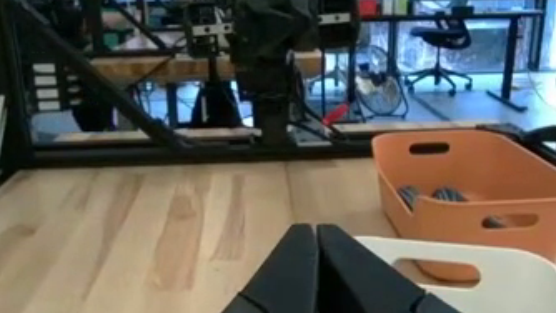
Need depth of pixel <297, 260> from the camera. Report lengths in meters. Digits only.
0.087
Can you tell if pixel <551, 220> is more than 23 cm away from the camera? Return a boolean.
true
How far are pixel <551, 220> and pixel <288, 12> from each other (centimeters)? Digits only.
29.5
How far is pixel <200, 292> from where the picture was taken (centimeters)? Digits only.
45.1
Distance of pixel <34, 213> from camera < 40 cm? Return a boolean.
false
